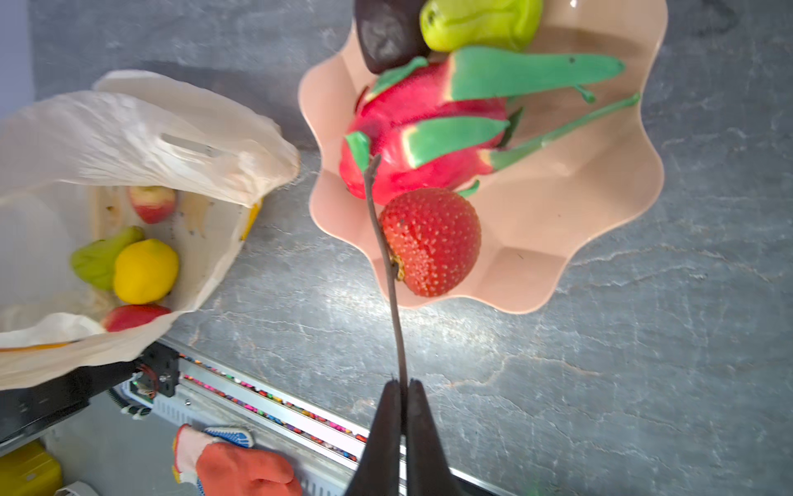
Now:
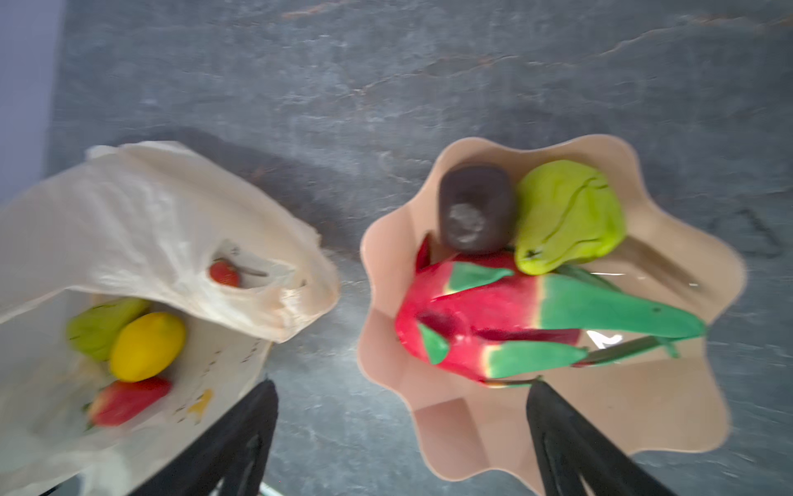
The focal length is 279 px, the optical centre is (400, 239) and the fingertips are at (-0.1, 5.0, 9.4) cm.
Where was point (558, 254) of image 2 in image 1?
[459, 16]
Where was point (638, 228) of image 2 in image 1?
[567, 13]
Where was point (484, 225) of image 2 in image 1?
[398, 26]
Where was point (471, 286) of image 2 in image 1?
[389, 84]
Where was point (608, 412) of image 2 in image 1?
[561, 223]
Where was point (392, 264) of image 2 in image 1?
[337, 124]
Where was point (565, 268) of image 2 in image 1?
[479, 43]
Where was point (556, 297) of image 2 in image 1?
[468, 67]
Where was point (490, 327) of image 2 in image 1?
[409, 116]
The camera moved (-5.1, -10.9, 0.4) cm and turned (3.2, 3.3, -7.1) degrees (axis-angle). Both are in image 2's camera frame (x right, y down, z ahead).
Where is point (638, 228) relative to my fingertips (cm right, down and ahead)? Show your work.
Same point in image 1: (567, 13)
Lens distortion: small
With the camera's turn undone = (567, 13) rotated by (-3.2, -3.3, 7.1) degrees = (563, 64)
Shift in y = 64 - 228 = -164 px
Pixels from centre = 64 - 239 = -175 px
Depth = (focal length * move down - pixels from centre * move ahead) / shift = (279 * (-10.9) - (-175) * 0.4) / (-164) = (-3041.1 - (-70)) / (-164) = -2971.1 / (-164) = 18.1 cm
Right of the camera = (x - centre x) * depth / focal length = (638 - 400) * 18.1 / 279 = 15.4 cm
Down from the camera = (y - centre y) * depth / focal length = (228 - 239) * 18.1 / 279 = -0.7 cm
Offset = (right, down, depth) - fingertips = (15.4, -0.7, 18.1) - (-0.1, 5.0, 9.4) = (15.5, -5.7, 8.7) cm
Between the fingers? no
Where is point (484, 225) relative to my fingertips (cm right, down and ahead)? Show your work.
Same point in image 1: (398, 26)
Lens distortion: small
With the camera's turn undone = (398, 26) rotated by (-3.2, -3.3, 7.1) degrees = (407, 50)
Shift in y = 50 - 225 = -175 px
Pixels from centre = 50 - 239 = -189 px
Depth = (focal length * move down - pixels from centre * move ahead) / shift = (279 * (-10.9) - (-189) * 0.4) / (-175) = (-3041.1 - (-75.6)) / (-175) = -2965.5 / (-175) = 16.9 cm
Right of the camera = (x - centre x) * depth / focal length = (484 - 400) * 16.9 / 279 = 5.1 cm
Down from the camera = (y - centre y) * depth / focal length = (225 - 239) * 16.9 / 279 = -0.8 cm
Offset = (right, down, depth) - fingertips = (5.1, -0.8, 16.9) - (-0.1, 5.0, 9.4) = (5.2, -5.8, 7.5) cm
Between the fingers? no
